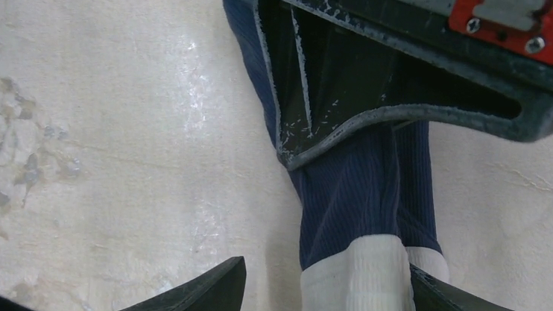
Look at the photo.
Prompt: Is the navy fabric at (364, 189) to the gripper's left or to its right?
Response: Right.

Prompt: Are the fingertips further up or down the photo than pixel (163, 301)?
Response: Up.

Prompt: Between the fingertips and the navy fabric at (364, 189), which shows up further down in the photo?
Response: The fingertips.

